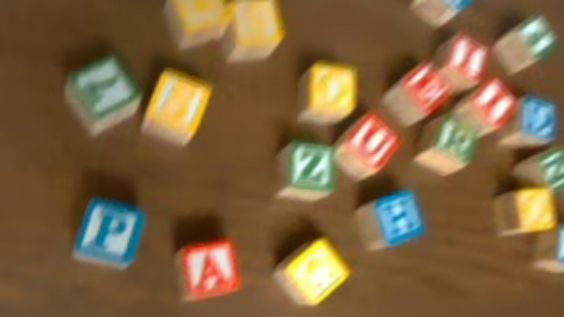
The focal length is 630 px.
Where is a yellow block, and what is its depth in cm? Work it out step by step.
Position in the image: (317, 271)
Edges: (295, 288), (338, 255)
Apparent size = sqrt((338 - 295)**2 + (288 - 255)**2) = 54 px
True size ~ 3.3 cm
Distance = focal length * true size / apparent size = 630 * 3.3 / 54 = 38.5 cm
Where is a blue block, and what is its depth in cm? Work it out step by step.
Position in the image: (400, 217)
Edges: (392, 194), (407, 240)
Apparent size = sqrt((407 - 392)**2 + (240 - 194)**2) = 48 px
True size ~ 3.2 cm
Distance = focal length * true size / apparent size = 630 * 3.2 / 48 = 42.0 cm
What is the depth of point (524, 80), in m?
0.521
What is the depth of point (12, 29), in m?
0.370
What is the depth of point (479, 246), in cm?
47.2
